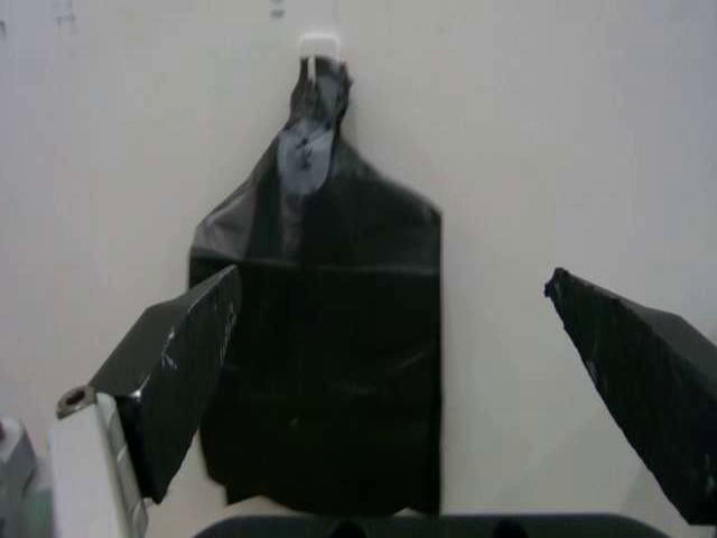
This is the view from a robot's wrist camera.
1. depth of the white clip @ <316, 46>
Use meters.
Roughly 0.431 meters.
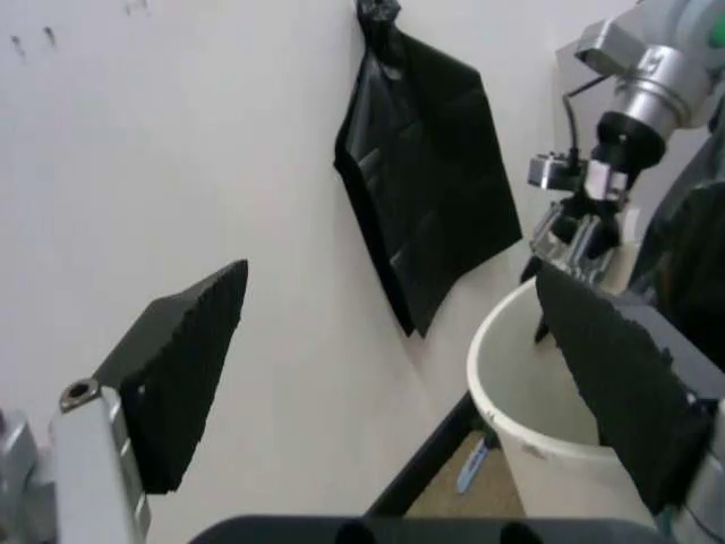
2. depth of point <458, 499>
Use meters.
Roughly 0.619 meters.
